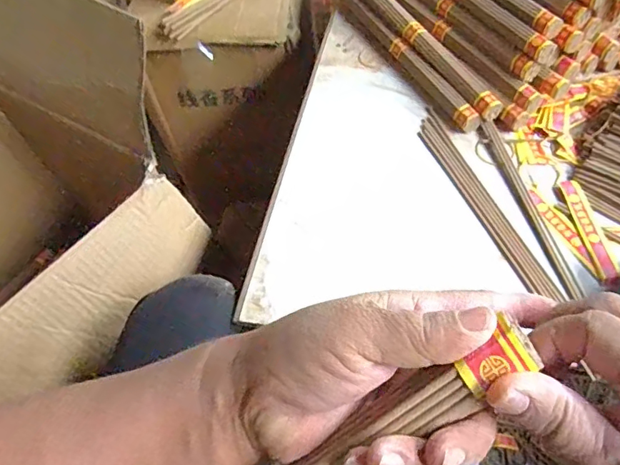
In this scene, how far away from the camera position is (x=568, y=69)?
1.817ft

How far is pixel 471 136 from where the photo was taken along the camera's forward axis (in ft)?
1.823

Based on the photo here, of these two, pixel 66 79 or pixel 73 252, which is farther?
pixel 66 79

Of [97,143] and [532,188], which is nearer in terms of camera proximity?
[532,188]

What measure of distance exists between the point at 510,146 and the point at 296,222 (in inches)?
10.04

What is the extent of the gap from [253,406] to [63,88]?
29.52 inches

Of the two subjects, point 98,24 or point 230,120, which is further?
point 230,120

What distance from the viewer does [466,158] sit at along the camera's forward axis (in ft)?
1.773

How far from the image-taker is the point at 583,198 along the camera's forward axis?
49.0 cm

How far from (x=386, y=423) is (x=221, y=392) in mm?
71

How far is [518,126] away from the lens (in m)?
0.550

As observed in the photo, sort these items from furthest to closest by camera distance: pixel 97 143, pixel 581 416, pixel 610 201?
pixel 97 143 → pixel 610 201 → pixel 581 416

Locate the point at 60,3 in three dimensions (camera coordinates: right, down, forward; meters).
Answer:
(-0.342, -0.317, 0.743)

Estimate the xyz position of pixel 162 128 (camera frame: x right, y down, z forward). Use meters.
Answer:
(-0.248, -0.179, 0.898)

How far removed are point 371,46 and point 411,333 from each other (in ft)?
1.867

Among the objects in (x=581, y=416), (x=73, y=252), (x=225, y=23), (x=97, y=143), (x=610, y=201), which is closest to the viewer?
(x=581, y=416)

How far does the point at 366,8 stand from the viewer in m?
0.677

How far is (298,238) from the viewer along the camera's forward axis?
0.516 metres

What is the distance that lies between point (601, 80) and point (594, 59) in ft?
0.131

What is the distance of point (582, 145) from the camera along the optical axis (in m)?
0.525

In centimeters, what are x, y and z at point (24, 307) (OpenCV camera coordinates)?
(-26.8, 7.1, 51.8)

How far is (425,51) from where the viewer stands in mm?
602

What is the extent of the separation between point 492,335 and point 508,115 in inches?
17.31
